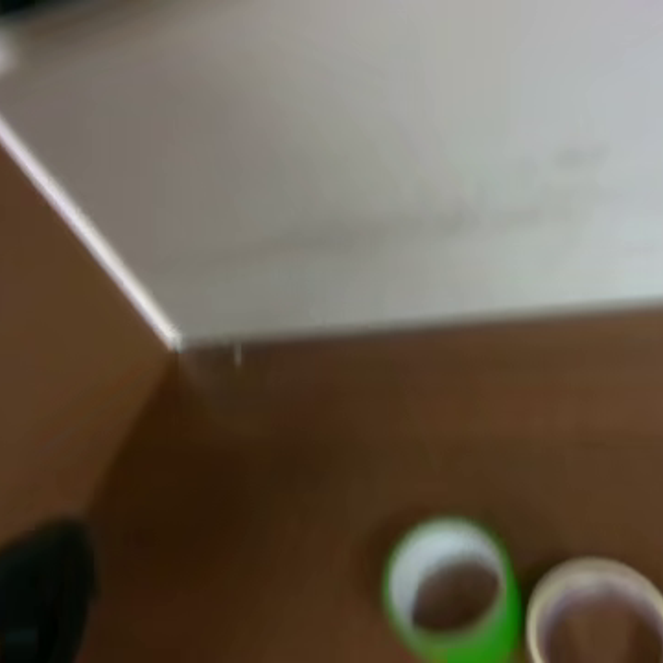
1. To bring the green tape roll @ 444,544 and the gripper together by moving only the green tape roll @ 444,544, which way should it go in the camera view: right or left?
left
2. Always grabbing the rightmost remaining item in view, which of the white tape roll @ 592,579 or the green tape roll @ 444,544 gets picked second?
the green tape roll
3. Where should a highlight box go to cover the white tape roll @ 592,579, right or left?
right
